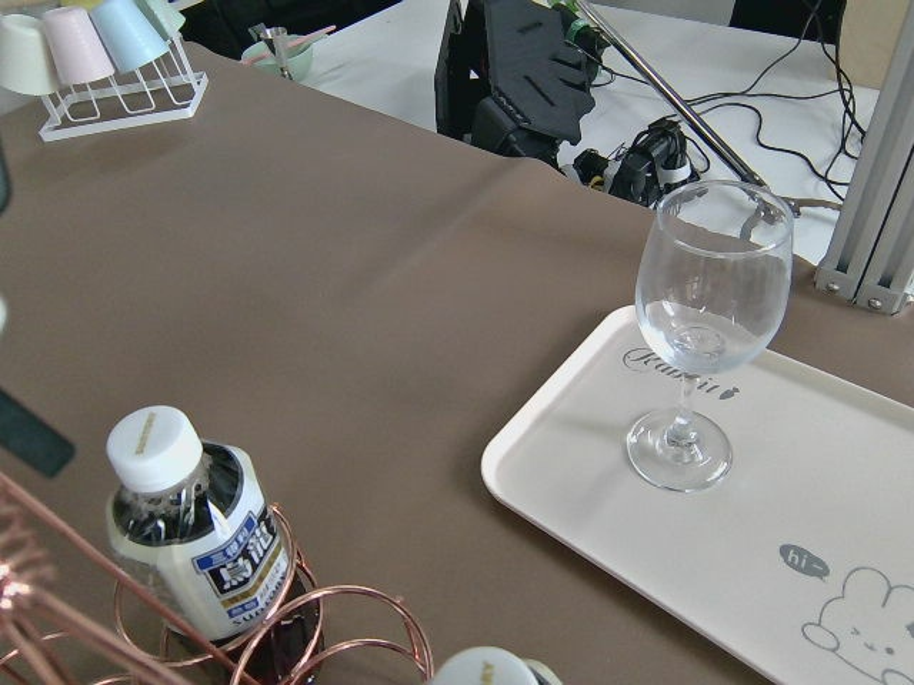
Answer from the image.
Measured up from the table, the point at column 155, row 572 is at 6.0 inches.
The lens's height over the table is 15.8 inches.
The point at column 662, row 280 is 6.8 inches above the table.
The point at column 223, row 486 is 6.8 inches above the table.
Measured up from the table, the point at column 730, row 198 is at 7.6 inches.
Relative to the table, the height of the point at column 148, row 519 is 6.9 inches.
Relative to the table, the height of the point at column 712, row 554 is 0.0 inches.
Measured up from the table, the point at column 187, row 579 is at 5.8 inches.
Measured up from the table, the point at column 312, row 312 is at 0.0 inches.
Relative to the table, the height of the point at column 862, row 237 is 2.5 inches.
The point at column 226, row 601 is 5.0 inches above the table.
